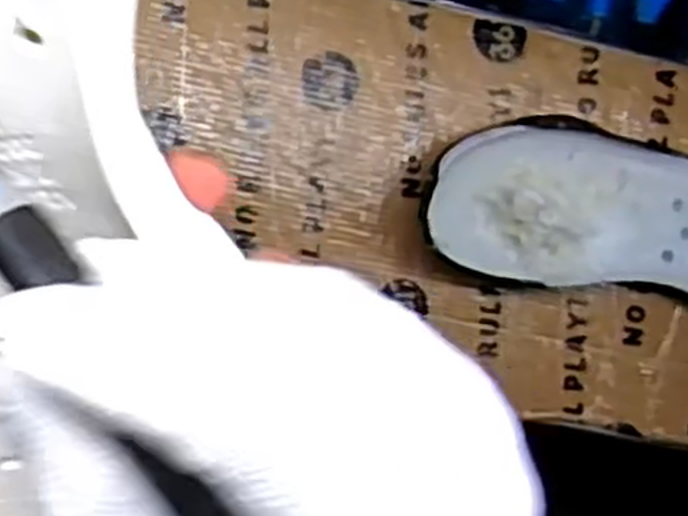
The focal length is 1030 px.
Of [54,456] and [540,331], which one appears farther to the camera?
[540,331]

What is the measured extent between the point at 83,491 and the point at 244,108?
411 millimetres

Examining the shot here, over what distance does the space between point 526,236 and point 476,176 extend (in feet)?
0.152

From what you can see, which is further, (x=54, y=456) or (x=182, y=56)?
(x=182, y=56)

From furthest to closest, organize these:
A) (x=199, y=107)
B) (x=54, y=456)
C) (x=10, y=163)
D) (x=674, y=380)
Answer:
1. (x=674, y=380)
2. (x=199, y=107)
3. (x=10, y=163)
4. (x=54, y=456)

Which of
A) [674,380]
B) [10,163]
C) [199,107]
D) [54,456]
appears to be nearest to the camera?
[54,456]

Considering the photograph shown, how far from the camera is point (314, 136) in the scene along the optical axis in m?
0.586

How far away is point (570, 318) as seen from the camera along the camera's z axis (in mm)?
623

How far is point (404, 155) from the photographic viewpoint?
23.62 inches

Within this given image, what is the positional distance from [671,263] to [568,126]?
107 mm

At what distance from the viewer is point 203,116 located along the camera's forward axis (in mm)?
579

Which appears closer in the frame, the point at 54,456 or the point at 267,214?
the point at 54,456

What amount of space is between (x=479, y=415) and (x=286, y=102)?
391 mm

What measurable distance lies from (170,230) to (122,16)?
48mm

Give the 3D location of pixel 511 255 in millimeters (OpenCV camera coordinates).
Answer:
(95, -2, 585)

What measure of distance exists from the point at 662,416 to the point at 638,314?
6.7cm

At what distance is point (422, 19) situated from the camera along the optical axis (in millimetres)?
593

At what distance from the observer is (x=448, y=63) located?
1.982ft

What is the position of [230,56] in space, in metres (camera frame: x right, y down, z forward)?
(-0.065, -0.114, 0.579)

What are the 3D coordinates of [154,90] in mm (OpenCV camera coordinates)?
(-108, -95, 578)

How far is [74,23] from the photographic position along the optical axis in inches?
8.11

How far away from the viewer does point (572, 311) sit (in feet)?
2.045

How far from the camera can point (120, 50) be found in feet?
0.712
